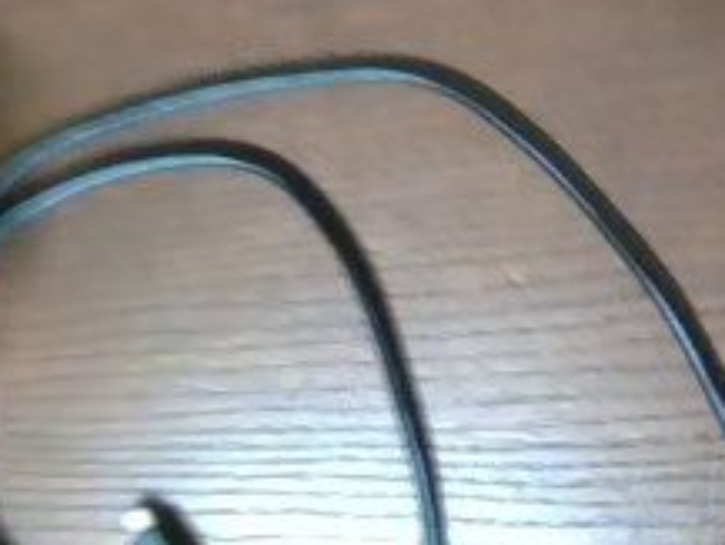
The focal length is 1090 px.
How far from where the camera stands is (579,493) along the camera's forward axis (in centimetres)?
25.3

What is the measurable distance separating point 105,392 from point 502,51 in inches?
5.01

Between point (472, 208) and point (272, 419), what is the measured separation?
0.229 ft

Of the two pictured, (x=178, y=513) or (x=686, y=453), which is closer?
(x=686, y=453)

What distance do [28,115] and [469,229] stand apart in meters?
0.114

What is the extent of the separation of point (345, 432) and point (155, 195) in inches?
2.93

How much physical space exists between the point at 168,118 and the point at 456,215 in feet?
0.240

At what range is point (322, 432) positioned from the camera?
0.263 m

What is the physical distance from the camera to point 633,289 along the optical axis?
9.72 inches

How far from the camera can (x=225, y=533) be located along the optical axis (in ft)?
0.885

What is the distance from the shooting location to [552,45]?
24.5 cm

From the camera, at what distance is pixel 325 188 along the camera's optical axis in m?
0.257

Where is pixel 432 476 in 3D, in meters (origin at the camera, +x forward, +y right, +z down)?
(0.259, 0.016, 0.048)

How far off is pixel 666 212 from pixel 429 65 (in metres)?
0.061

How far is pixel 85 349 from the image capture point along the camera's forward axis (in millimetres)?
272

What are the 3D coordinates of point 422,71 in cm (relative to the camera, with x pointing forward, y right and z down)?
(24.9, 1.2, -4.5)

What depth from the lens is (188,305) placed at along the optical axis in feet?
0.873

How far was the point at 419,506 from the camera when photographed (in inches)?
10.23

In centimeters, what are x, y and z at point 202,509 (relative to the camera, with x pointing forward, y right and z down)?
(27.0, -4.1, 6.0)

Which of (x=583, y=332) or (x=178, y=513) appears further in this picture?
(x=178, y=513)

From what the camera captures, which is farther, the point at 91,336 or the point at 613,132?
the point at 91,336
